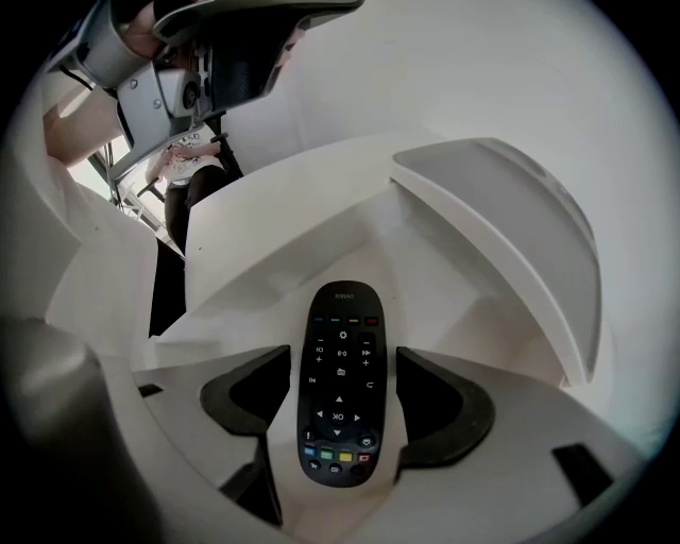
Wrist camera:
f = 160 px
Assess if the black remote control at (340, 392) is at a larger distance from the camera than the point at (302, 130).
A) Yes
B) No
B
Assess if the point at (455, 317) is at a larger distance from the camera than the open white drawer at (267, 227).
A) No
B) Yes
A
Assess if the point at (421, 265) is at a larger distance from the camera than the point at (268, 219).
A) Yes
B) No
B
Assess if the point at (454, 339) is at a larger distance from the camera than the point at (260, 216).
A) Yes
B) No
B
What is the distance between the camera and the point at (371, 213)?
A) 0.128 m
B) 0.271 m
A
